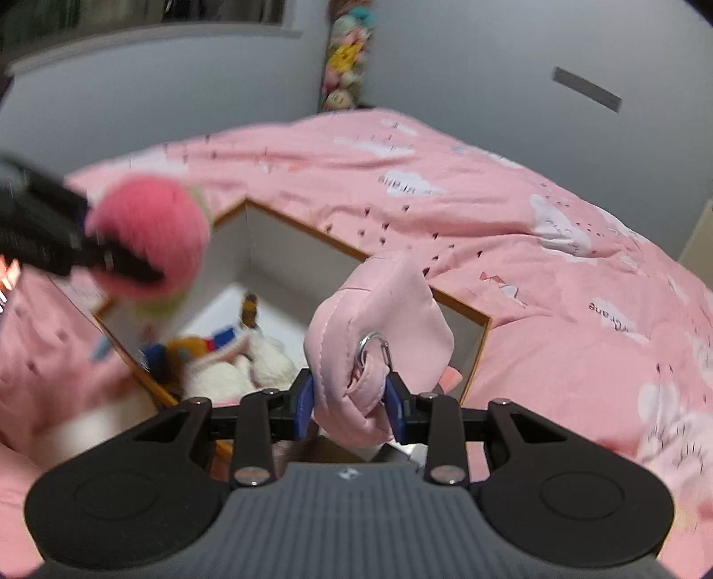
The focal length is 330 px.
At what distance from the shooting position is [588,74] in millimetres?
1184

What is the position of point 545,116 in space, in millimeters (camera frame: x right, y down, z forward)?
(1118, -1052, 1475)

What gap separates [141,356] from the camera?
11.14 inches

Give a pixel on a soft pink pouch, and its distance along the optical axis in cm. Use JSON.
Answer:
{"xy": [383, 321], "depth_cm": 15.8}

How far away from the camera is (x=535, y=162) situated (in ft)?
5.409

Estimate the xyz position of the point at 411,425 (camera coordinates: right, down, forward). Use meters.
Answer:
(0.018, 0.037, 0.092)

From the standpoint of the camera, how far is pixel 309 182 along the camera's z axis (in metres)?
0.589

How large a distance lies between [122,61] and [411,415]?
1.619 meters

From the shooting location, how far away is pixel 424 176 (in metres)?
0.707

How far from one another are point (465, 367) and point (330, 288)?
0.169m

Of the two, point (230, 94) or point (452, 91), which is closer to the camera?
point (230, 94)

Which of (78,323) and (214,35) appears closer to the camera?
(78,323)

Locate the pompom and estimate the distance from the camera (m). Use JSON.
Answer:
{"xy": [152, 236], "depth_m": 0.153}

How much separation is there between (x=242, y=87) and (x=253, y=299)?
68.07 inches

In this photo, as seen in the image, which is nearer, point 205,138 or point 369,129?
point 205,138

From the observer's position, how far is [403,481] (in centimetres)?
5.4

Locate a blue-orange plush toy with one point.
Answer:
(196, 352)

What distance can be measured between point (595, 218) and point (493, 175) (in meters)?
0.419

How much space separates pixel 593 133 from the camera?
4.426ft

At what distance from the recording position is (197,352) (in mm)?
292
